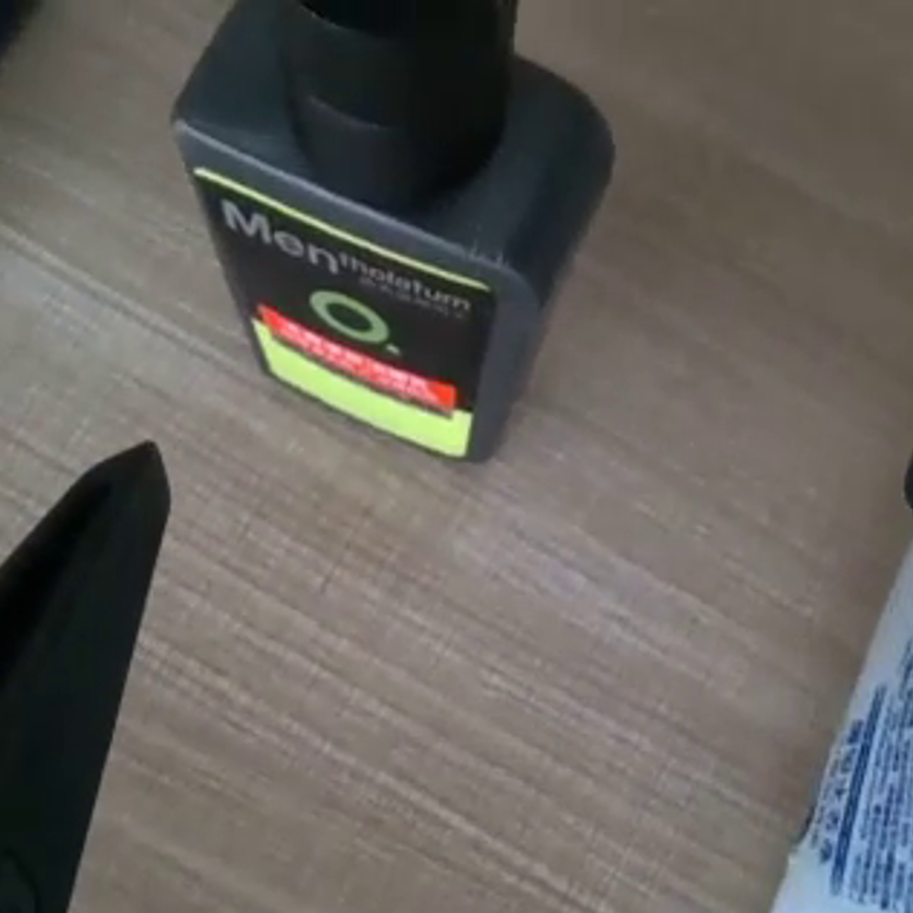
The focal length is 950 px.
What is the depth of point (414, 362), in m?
0.18
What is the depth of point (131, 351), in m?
0.24
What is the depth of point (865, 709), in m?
0.20
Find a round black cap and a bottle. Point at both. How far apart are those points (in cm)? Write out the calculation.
Round black cap: at (394, 62), depth ≈ 11.3 cm
Bottle: at (394, 154), depth ≈ 12.9 cm
Difference across the image ≈ 0.5 cm
Depth difference = 12.9 - 11.3 = 1.6 cm
Distance = √(difference across the image² + depth difference²) = √(0.5² + 1.6²) = 1.7 cm
